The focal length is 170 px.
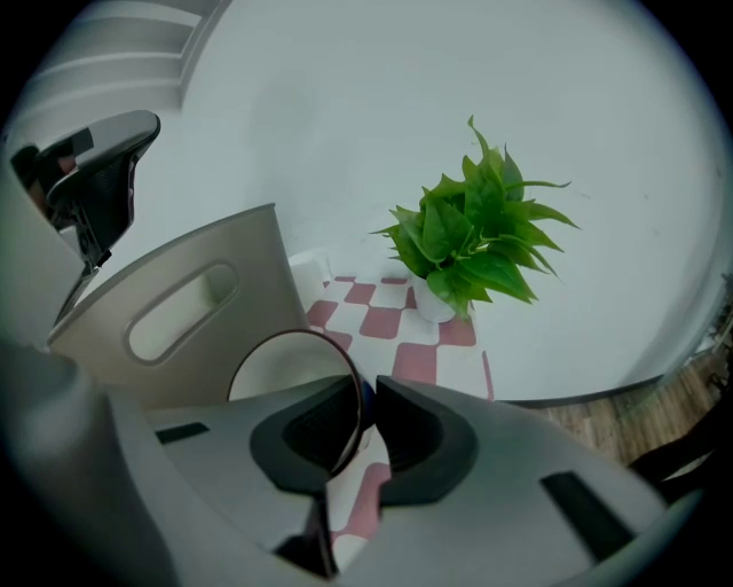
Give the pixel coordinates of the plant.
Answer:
[474,236]

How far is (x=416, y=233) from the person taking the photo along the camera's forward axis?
0.183 metres

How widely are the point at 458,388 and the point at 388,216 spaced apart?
1.189 ft

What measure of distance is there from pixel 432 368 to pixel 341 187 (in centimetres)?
41.7

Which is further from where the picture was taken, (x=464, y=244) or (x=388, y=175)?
(x=388, y=175)

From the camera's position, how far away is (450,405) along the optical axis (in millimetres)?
61

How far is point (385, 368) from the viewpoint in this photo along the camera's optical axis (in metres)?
0.245

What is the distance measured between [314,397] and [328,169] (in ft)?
1.470

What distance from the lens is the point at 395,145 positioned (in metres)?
0.294

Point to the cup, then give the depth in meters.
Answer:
[289, 370], 0.126 meters

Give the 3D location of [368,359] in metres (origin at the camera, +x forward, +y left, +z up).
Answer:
(0.262, -0.002, -0.113)

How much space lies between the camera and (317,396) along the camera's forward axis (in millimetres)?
71

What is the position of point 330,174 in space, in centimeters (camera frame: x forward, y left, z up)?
(36.6, 8.7, 27.1)

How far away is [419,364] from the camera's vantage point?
0.243 metres

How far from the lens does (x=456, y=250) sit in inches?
7.21

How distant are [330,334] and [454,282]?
23.3cm

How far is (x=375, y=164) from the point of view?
0.328 metres

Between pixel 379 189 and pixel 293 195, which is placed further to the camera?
pixel 293 195

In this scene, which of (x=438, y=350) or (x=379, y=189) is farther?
(x=379, y=189)
